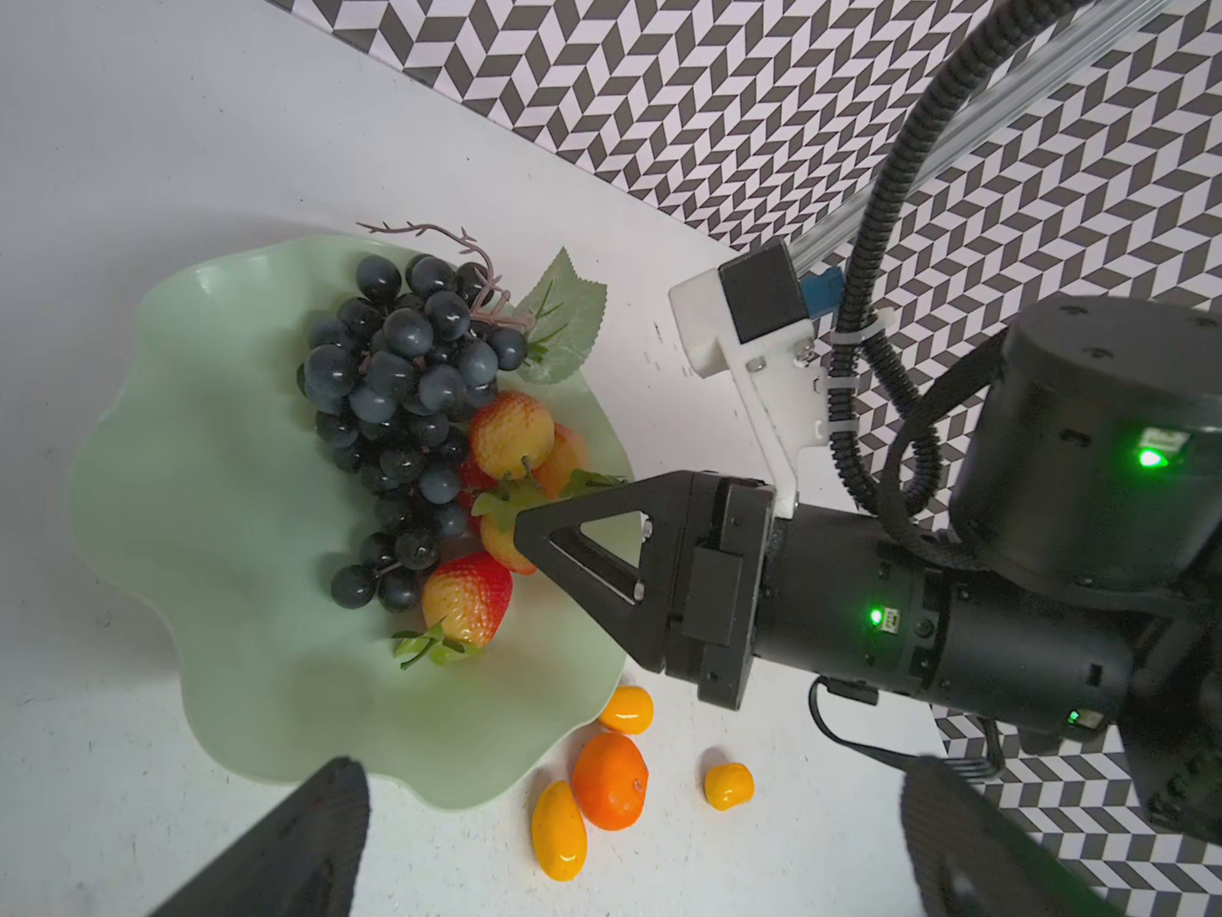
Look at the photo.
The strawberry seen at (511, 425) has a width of 0.04 meters.
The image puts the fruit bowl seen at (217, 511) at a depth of 0.21 meters.
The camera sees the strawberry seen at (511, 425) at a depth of 0.24 meters.
